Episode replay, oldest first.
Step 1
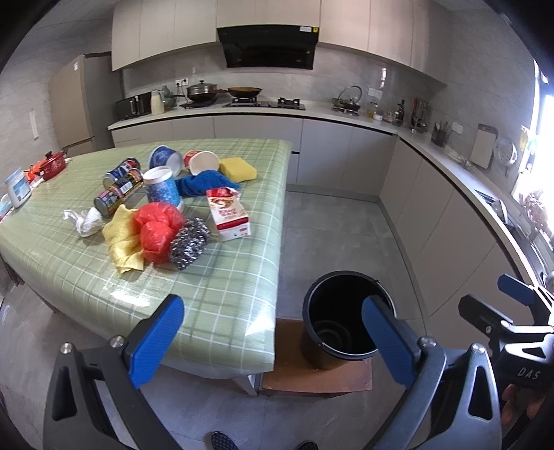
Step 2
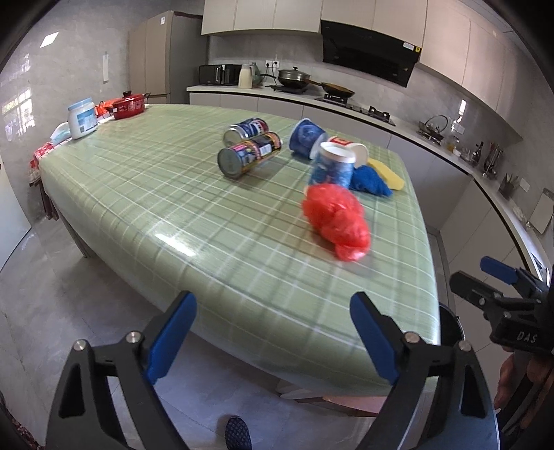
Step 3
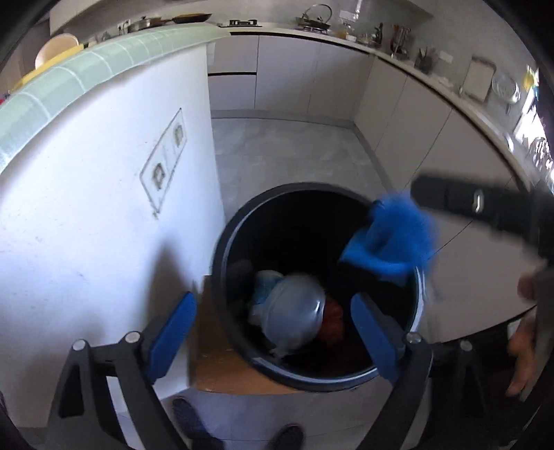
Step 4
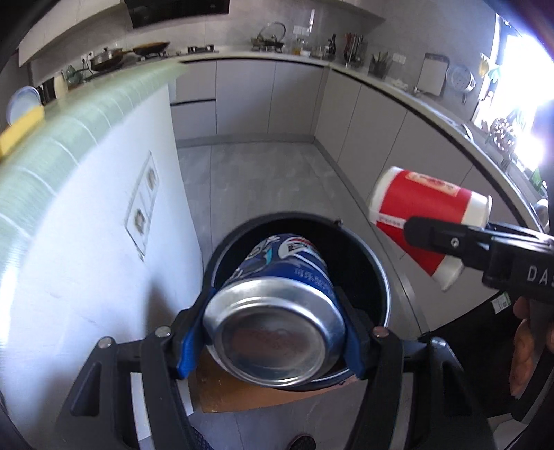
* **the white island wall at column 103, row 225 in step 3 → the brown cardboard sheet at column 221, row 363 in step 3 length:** 0.34 m
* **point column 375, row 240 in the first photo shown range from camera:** 1.58 m
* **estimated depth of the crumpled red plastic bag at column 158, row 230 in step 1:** 0.27 m
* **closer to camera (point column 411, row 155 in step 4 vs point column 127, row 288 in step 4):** point column 127, row 288 in step 4
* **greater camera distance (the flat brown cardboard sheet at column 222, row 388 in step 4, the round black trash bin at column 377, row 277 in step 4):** the flat brown cardboard sheet
